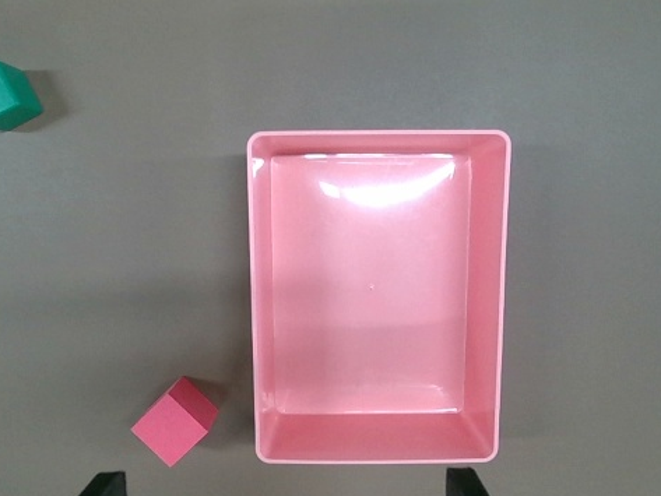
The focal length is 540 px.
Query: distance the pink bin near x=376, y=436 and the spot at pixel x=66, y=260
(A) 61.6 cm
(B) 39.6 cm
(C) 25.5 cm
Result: (B) 39.6 cm
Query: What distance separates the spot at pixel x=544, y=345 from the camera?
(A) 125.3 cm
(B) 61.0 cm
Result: (B) 61.0 cm
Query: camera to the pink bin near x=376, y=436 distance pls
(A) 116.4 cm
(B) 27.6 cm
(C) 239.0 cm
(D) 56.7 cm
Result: (D) 56.7 cm
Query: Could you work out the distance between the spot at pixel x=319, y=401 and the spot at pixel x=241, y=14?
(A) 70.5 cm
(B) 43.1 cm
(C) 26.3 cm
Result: (B) 43.1 cm
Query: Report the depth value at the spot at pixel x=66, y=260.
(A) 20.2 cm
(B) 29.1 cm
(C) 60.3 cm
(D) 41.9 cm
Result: (C) 60.3 cm
